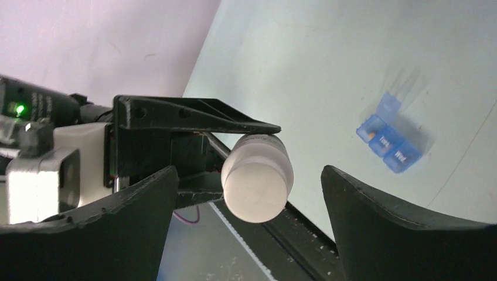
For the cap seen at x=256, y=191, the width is 0.04 m.
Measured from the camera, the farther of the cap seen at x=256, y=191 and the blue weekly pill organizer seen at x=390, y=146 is the blue weekly pill organizer.
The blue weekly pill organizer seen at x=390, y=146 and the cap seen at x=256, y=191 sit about 0.27 m from each other.
